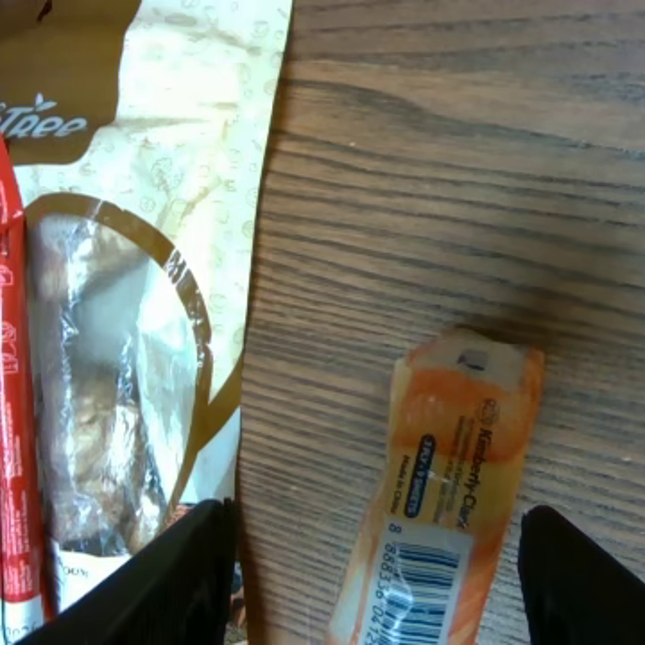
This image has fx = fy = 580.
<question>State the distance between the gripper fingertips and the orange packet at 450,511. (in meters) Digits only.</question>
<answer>0.012</answer>
